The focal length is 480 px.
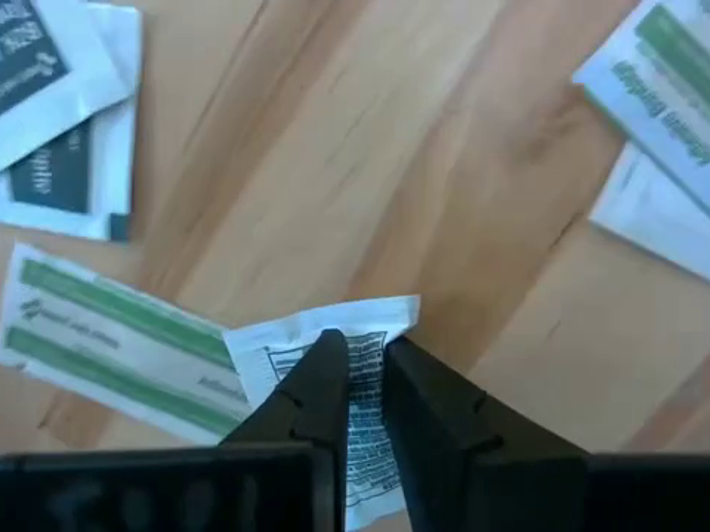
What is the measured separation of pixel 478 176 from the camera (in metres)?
0.108

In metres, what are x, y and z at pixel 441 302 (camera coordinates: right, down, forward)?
(0.020, 0.009, 0.116)

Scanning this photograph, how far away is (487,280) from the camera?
0.373ft

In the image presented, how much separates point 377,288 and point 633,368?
0.064m

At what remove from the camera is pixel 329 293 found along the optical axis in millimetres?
116

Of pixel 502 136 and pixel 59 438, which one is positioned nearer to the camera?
pixel 502 136

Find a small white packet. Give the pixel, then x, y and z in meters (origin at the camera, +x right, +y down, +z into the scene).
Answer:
(360,398), at (0.001, 0.031, 0.111)

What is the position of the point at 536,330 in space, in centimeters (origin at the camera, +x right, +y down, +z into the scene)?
(4.3, 1.5, 11.6)

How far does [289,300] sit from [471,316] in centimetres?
4.4

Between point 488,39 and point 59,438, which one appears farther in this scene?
point 59,438

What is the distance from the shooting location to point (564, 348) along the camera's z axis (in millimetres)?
117

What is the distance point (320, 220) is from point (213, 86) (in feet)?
0.126

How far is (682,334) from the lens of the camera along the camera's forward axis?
0.115 m

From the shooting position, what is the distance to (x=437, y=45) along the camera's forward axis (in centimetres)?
10.2

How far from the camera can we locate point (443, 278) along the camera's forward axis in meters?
0.114

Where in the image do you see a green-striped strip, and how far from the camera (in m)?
(111,343), 0.122 m

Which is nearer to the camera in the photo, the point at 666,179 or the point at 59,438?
the point at 666,179

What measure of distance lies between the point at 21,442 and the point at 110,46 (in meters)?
0.112

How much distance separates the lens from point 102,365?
124 millimetres
